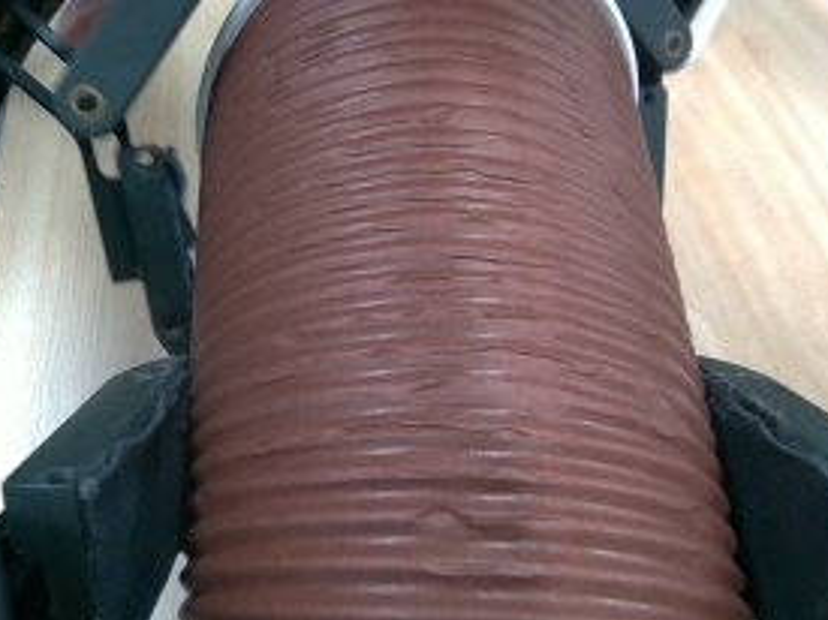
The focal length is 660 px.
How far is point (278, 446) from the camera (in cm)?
6.7
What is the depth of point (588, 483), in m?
0.062
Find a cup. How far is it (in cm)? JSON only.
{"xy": [450, 374], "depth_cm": 6.4}
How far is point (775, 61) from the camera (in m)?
0.300
